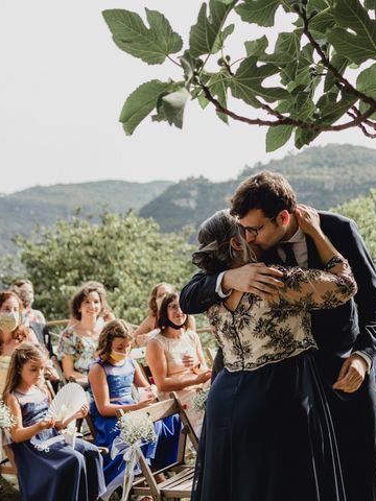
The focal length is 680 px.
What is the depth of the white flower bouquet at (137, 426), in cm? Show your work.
Opposite edges: (118, 428), (154, 428)
True span ≈ 22.5 cm
Span in pixels = 154 − 118 = 36 px
Depth = focal length × true span ÷ span in pixels = 680 × 22.5 ÷ 36 = 425.0 cm
